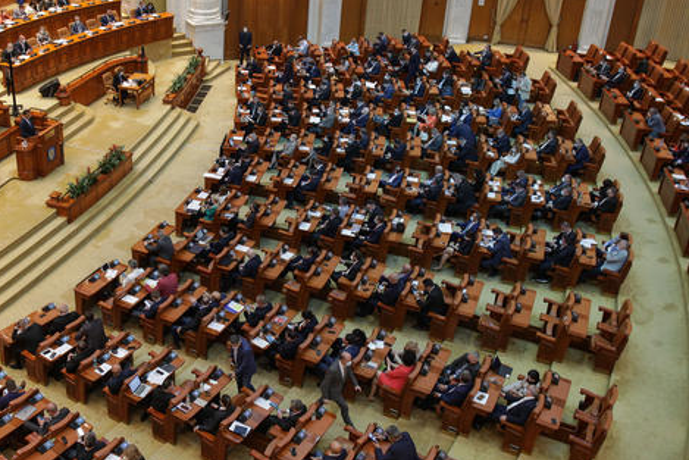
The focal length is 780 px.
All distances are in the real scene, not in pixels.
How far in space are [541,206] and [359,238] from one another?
12.5 ft

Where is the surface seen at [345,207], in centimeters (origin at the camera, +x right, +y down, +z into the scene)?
(1, -42, 1461)

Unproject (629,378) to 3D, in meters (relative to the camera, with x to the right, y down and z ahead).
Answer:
(4.07, 2.12, 11.91)

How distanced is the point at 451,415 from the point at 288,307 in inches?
141

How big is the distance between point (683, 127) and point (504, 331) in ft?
28.6

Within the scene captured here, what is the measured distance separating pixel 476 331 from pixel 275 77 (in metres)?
10.4

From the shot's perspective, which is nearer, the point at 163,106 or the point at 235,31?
the point at 163,106

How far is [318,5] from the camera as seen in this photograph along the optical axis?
25392 mm

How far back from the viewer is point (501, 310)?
40.6 ft

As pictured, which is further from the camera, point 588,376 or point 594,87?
point 594,87

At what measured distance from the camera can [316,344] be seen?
11668 millimetres

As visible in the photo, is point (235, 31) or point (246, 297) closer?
point (246, 297)

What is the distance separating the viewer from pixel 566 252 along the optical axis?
1360 cm

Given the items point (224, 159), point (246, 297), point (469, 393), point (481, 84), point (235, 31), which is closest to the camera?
point (469, 393)

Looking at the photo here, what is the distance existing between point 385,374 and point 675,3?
730 inches

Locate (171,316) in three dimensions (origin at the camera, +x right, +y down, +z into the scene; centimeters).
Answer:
(-269, 134, 1203)

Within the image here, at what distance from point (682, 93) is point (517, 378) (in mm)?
10708

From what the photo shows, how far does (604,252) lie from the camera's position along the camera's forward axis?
547 inches

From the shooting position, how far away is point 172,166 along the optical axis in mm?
17610

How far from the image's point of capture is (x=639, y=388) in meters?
11.7

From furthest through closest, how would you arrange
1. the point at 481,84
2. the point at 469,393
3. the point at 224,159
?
the point at 481,84 > the point at 224,159 > the point at 469,393

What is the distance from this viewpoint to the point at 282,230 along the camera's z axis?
1450cm

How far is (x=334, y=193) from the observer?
626 inches
